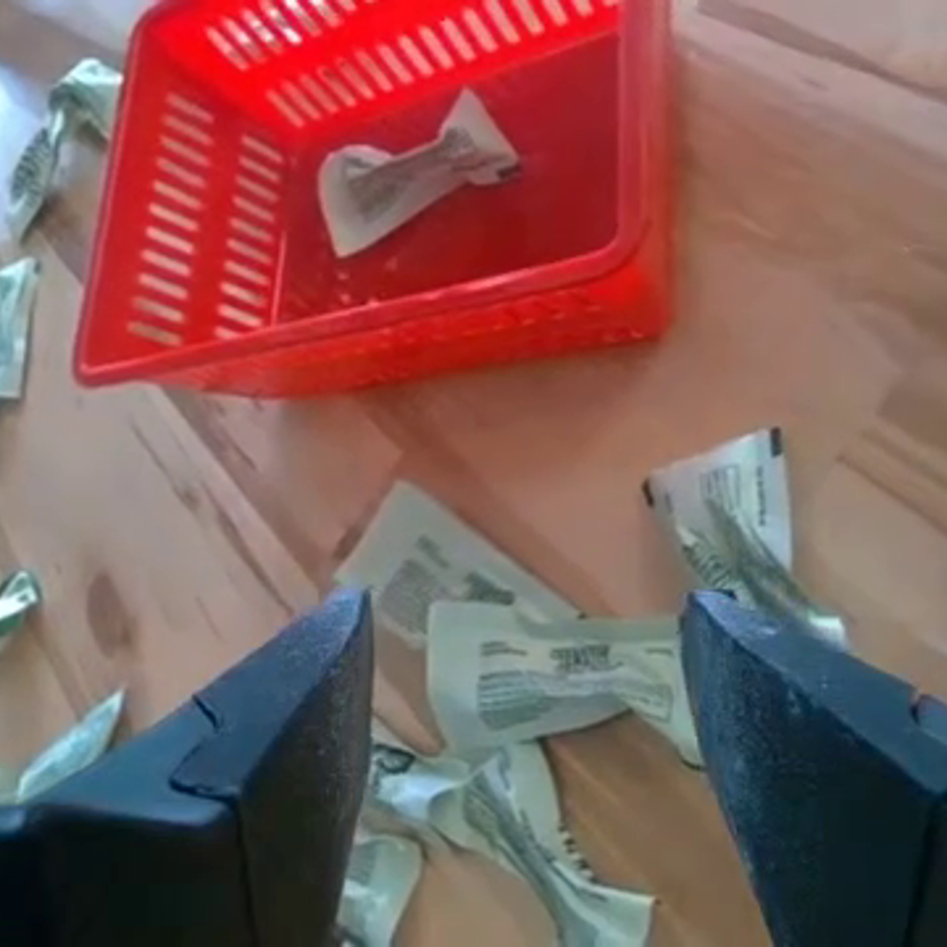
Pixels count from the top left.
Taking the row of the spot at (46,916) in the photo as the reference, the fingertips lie above it.
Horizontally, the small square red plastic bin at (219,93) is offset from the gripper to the left.
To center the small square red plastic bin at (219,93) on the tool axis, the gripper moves 3.2 in to the left and 2.9 in up.
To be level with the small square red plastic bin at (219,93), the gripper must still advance 7.1 in.
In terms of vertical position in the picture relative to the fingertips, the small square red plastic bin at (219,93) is further up.
